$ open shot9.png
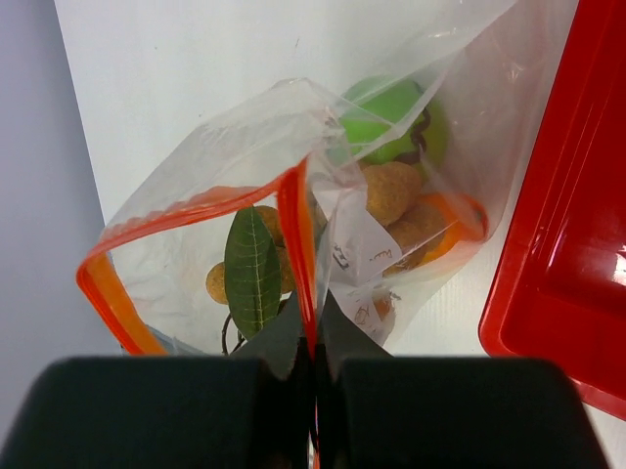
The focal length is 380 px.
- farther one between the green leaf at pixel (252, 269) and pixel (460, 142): pixel (460, 142)
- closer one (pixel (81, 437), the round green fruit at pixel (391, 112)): pixel (81, 437)
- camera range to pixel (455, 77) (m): 0.27
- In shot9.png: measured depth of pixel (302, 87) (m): 0.35
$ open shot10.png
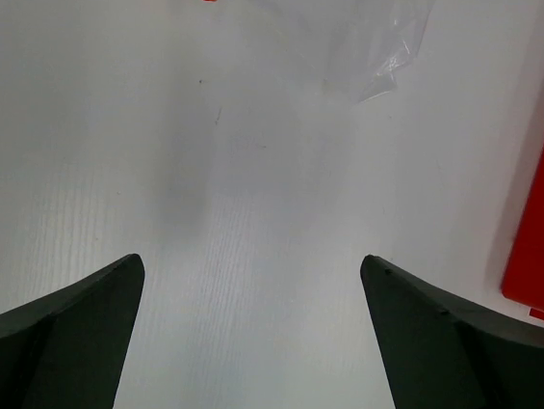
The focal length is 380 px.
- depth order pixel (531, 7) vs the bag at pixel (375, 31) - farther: pixel (531, 7)
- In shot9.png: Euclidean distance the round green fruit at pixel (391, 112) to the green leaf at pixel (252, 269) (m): 0.17
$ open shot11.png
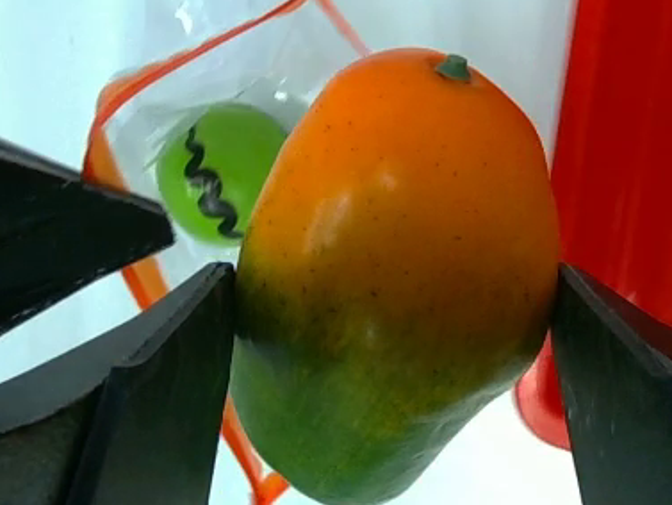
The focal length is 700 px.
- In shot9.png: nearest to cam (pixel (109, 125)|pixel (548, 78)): pixel (548, 78)
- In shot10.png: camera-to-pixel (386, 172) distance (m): 0.37
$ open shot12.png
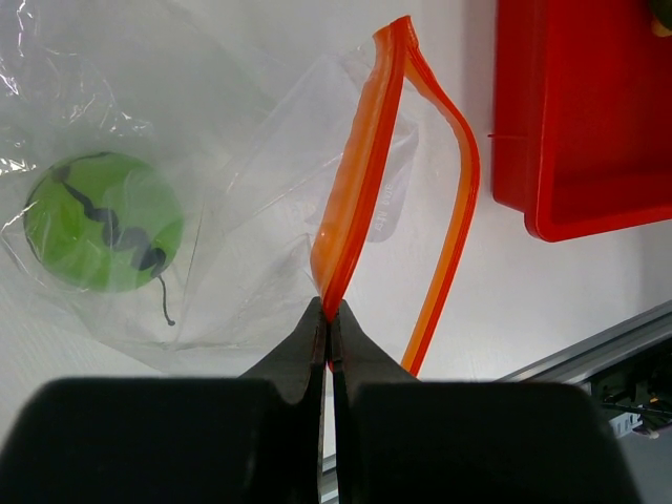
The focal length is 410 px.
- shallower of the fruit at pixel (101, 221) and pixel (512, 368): fruit at pixel (101, 221)
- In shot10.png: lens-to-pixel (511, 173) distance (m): 0.42
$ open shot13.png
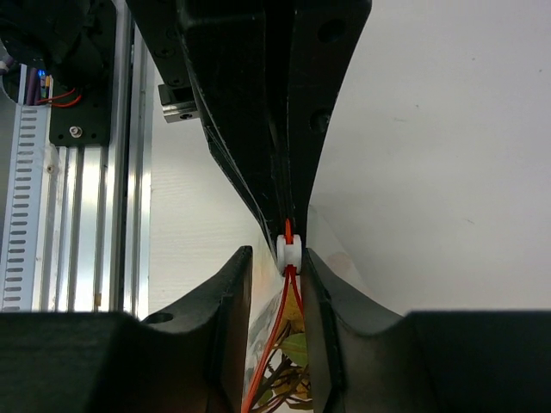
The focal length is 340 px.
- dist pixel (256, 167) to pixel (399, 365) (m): 0.10
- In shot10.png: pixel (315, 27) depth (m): 0.34
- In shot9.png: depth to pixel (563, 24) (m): 0.22
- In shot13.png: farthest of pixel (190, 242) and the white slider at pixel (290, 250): pixel (190, 242)
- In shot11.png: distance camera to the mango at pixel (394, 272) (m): 0.12
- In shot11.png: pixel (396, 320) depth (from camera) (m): 0.12
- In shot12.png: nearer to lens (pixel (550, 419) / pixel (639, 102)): pixel (550, 419)
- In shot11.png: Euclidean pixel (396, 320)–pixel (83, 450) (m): 0.06
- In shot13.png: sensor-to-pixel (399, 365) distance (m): 0.04
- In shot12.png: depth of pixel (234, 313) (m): 0.33
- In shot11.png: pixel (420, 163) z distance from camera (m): 0.12
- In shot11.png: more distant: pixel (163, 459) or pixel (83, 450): pixel (163, 459)
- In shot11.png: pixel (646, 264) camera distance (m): 0.32
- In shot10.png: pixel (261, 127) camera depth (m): 0.33
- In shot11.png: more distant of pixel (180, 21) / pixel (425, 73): pixel (180, 21)
